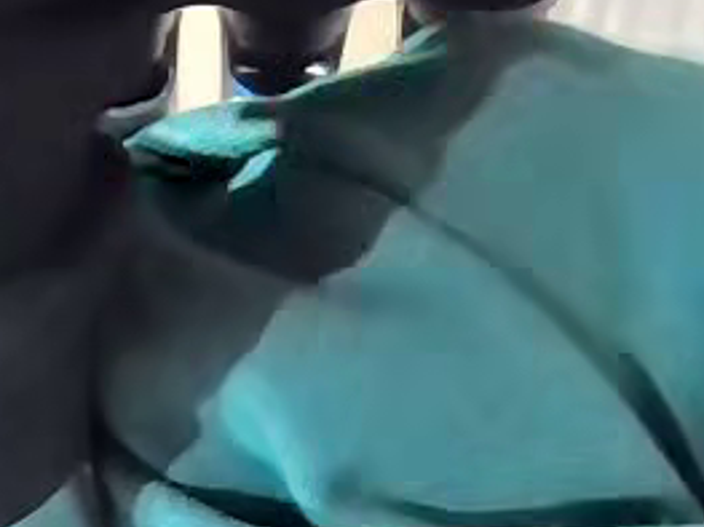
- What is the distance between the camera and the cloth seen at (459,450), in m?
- 0.074 metres.
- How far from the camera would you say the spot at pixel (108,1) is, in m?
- 0.057 metres.
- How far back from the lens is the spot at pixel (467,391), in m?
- 0.076 metres.
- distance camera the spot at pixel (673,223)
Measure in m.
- 0.088 metres.
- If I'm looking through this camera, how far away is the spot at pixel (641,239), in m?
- 0.087 metres.
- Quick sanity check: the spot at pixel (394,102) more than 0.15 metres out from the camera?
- No.
